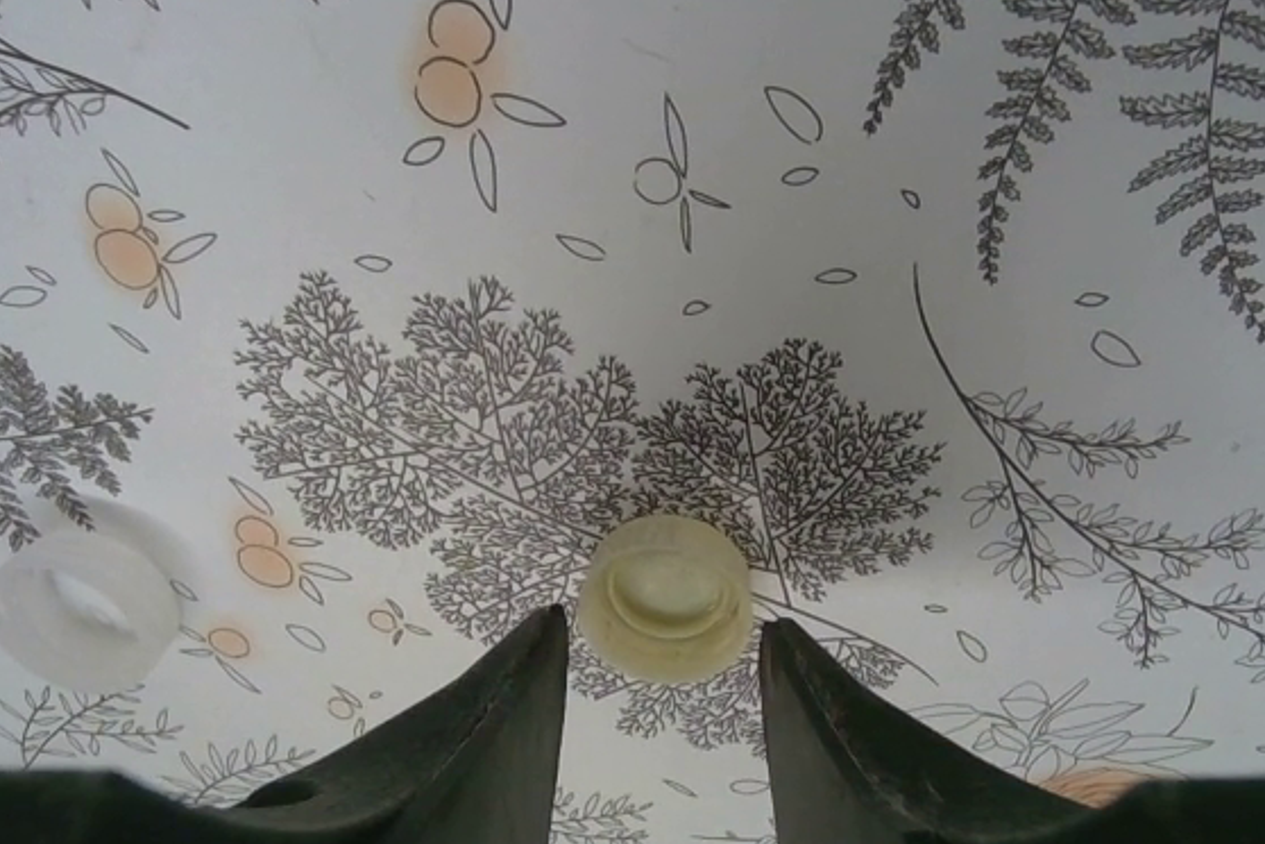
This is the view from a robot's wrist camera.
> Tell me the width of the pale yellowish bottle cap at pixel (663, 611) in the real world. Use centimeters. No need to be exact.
3
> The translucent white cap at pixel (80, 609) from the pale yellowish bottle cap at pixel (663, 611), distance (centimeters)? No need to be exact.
11
